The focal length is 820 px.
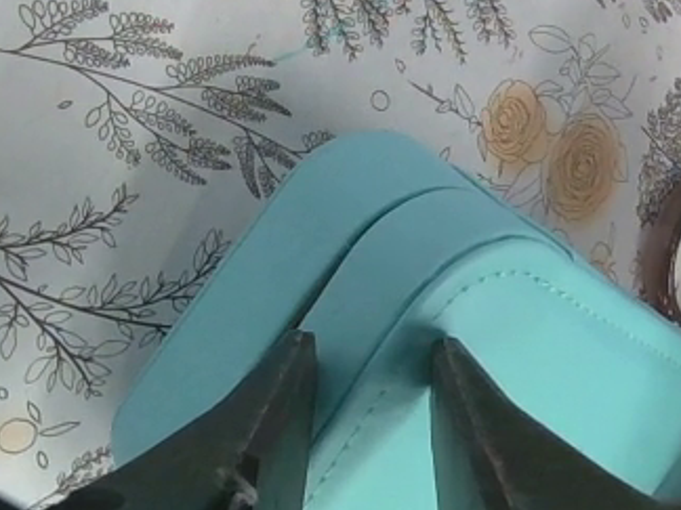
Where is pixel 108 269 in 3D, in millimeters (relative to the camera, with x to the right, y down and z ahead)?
(-56, 4, 199)

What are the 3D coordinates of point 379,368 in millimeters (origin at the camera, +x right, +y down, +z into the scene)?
(7, 19, 140)

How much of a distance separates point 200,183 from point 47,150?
38mm

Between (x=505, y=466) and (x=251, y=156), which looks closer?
(x=505, y=466)

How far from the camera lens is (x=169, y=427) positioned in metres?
0.171

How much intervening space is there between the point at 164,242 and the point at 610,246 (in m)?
0.179

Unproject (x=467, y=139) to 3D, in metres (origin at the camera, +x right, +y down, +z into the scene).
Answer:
(0.040, -0.036, 0.254)

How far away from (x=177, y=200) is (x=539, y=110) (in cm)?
12.9

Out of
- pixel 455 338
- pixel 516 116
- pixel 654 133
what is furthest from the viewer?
pixel 654 133

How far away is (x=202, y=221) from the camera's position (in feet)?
0.690

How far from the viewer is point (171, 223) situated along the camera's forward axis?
206mm

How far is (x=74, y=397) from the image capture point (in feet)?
0.664

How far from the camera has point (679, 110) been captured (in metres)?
0.314

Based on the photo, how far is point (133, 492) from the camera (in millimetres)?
80

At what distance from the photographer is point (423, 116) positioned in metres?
0.242

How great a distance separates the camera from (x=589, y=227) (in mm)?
299

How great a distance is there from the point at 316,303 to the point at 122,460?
6.1 centimetres

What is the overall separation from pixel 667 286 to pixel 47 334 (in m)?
0.236

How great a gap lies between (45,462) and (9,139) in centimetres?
7.9

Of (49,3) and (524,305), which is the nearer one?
(524,305)

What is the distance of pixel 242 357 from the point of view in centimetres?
16.3

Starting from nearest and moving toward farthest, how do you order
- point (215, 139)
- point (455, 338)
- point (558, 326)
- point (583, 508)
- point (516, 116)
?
1. point (583, 508)
2. point (455, 338)
3. point (558, 326)
4. point (215, 139)
5. point (516, 116)

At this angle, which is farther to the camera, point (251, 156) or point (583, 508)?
point (251, 156)
